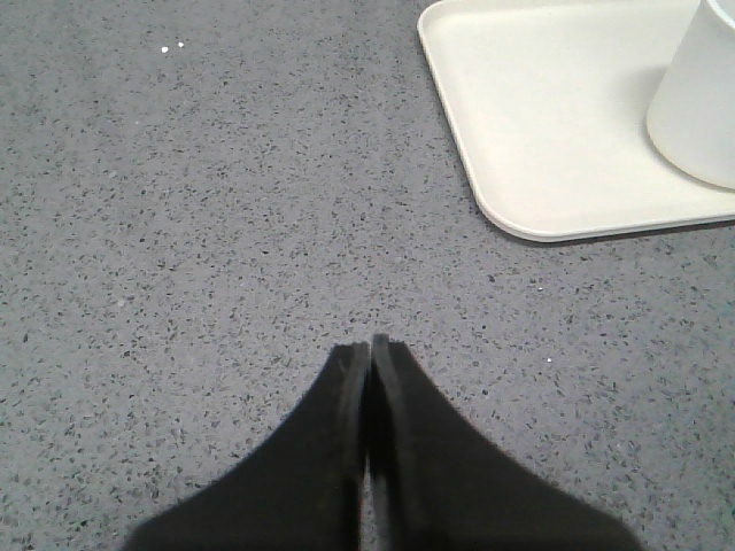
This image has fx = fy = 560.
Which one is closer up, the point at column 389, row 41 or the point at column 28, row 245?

the point at column 28, row 245

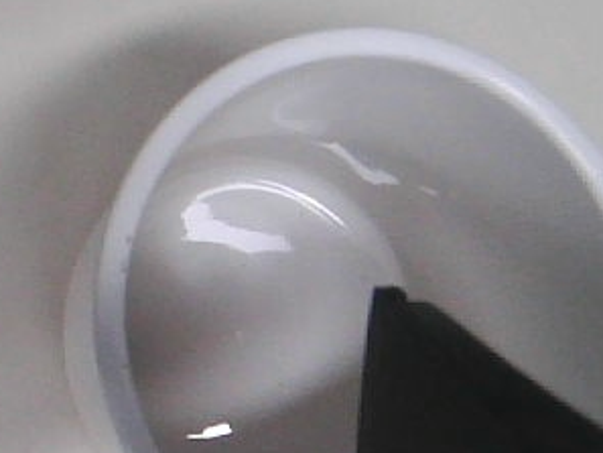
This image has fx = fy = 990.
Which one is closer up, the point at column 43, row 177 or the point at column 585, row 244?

the point at column 585, row 244

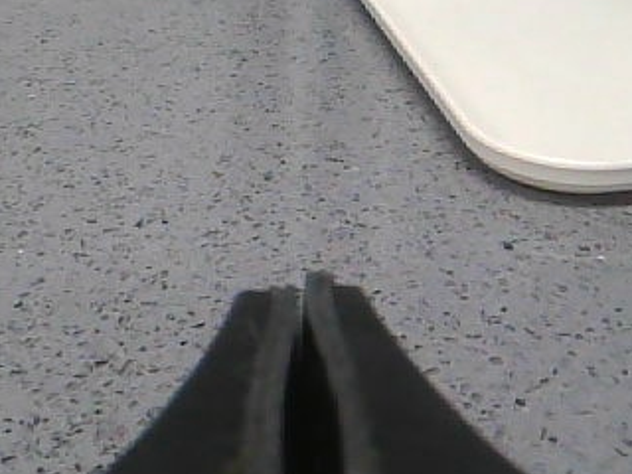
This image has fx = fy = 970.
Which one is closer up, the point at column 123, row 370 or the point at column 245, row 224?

the point at column 123, row 370

